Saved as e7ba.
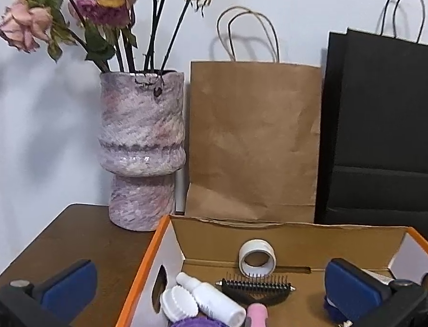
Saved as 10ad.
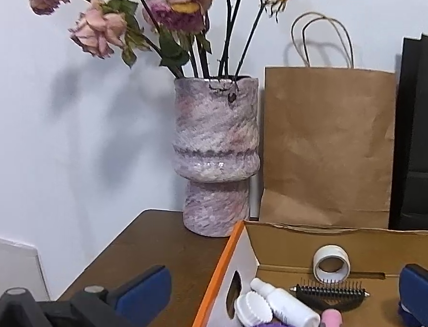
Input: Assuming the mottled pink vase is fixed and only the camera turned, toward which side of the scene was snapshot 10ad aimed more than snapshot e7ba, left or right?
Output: left
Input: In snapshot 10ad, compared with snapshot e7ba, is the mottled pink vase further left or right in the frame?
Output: right
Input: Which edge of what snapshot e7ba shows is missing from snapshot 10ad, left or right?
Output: right
